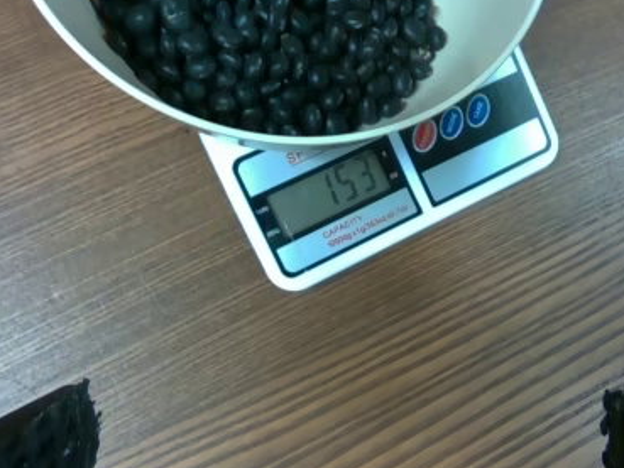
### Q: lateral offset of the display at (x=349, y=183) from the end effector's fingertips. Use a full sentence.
Compared with the fingertips, the display at (x=349, y=183) sits off to the side by 0.6 cm to the left.

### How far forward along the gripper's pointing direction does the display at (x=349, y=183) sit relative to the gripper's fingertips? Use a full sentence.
In the pointing direction, the distance still to close between the jaws and the display at (x=349, y=183) is 15.5 cm.

